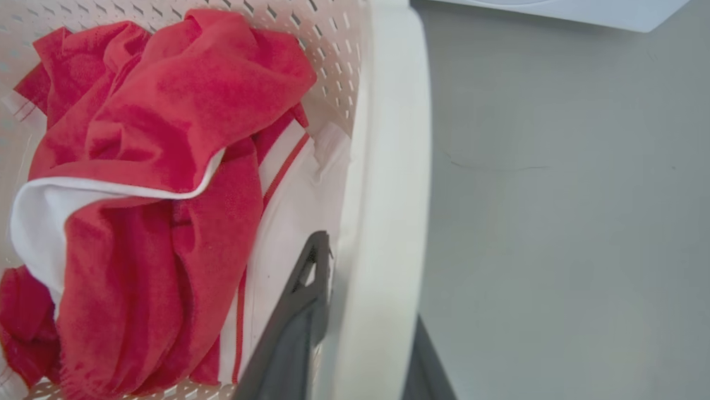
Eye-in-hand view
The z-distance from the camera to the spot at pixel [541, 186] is 20.7 centimetres.
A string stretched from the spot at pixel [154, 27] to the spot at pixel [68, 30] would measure 6.1 centimetres.
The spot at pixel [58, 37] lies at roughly 17.9 centimetres from the camera.
